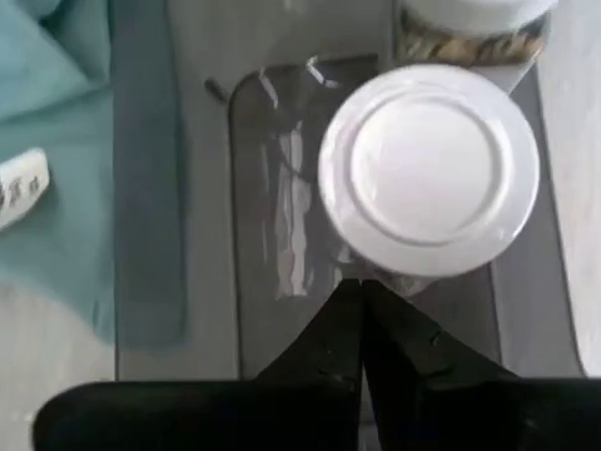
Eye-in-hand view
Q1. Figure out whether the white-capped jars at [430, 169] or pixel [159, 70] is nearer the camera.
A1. The white-capped jars at [430, 169], I think.

